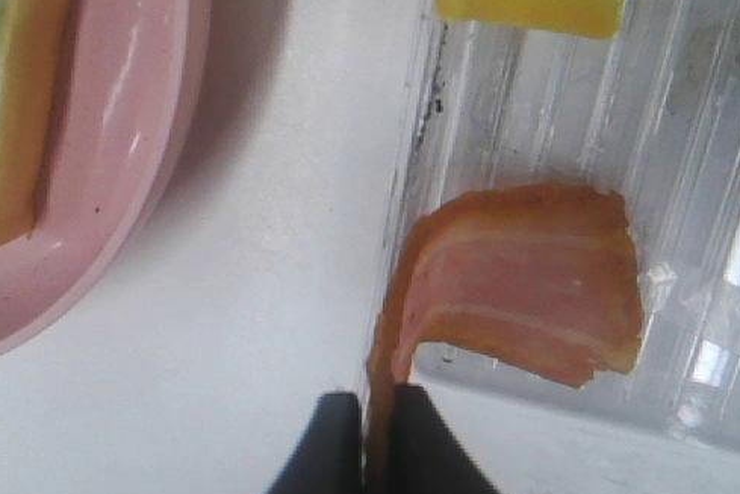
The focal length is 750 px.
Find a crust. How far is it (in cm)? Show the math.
Pixel: (41, 9)
Edge pixels: (5, 74), (54, 82)
Apparent span = √((54 - 5)² + (82 - 74)²) = 50 px
Physical span ≈ 1.2 cm
Distance = focal length · physical span / apparent span = 750 · 1.2 / 50 = 18.0 cm
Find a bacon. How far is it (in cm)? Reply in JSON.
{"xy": [515, 275], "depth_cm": 17.2}
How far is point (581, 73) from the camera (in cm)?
16.7
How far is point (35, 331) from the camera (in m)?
0.18
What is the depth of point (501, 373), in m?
0.19
